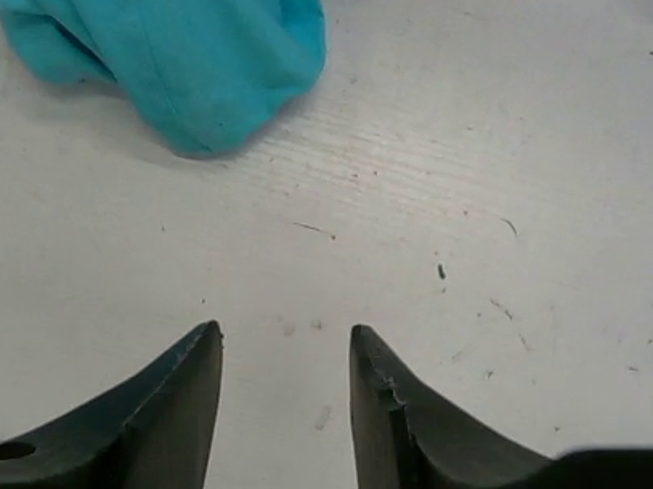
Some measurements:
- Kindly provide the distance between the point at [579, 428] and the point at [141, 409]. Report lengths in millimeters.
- Somewhere around 323 mm.
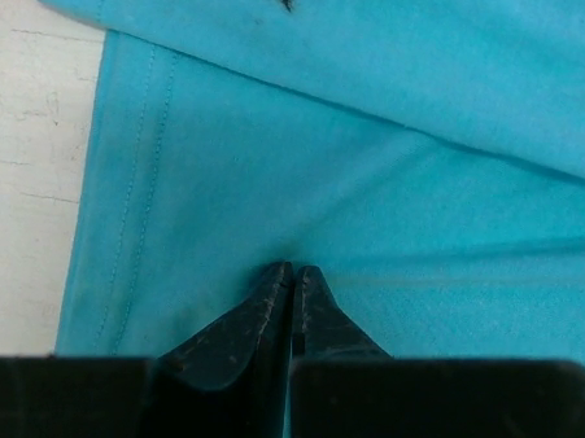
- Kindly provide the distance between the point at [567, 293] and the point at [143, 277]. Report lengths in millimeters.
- Somewhere around 124 mm.
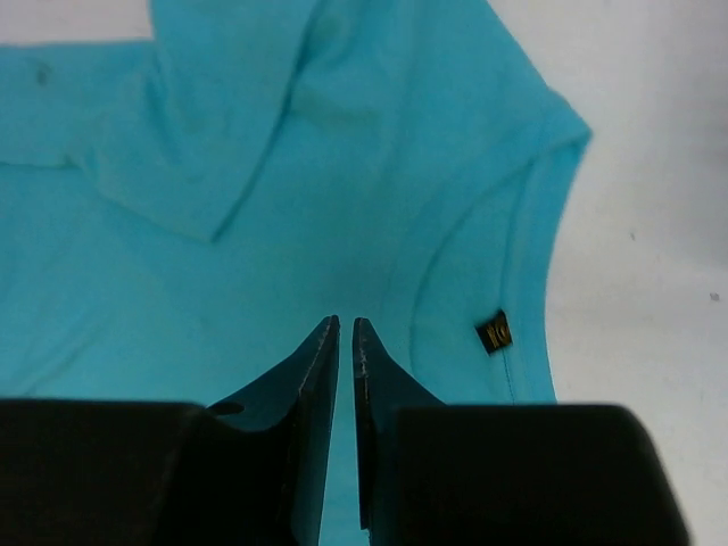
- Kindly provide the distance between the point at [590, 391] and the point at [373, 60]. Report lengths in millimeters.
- Somewhere around 196 mm.
